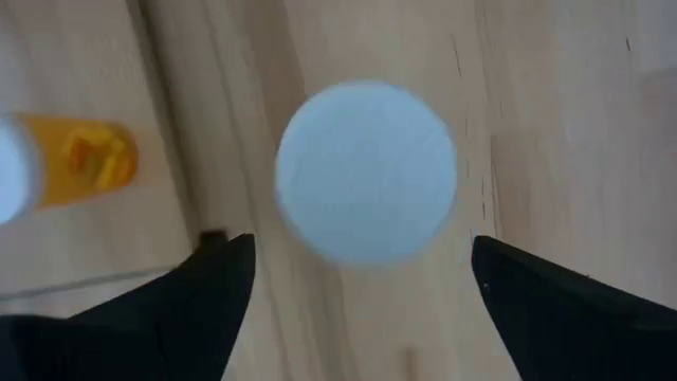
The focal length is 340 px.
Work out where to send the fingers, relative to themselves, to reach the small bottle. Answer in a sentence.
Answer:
Your fingertips get to the small bottle if you move the hand 124mm left, 22mm up and 41mm forward.
